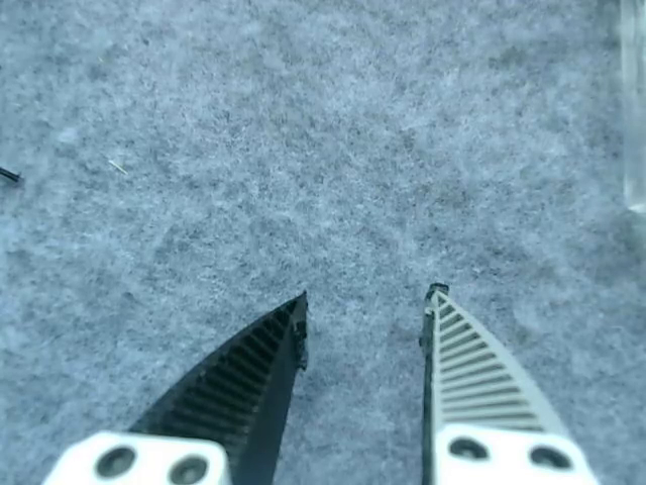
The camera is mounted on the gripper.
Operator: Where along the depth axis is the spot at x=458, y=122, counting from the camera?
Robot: approximately 13.4 centimetres
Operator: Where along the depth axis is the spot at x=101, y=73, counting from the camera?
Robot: approximately 13.5 centimetres
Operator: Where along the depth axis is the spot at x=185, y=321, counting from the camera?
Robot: approximately 13.1 centimetres
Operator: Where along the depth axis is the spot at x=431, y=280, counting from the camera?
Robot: approximately 13.1 centimetres
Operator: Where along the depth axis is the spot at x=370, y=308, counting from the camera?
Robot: approximately 13.1 centimetres
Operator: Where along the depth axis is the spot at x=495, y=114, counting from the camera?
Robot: approximately 13.4 centimetres
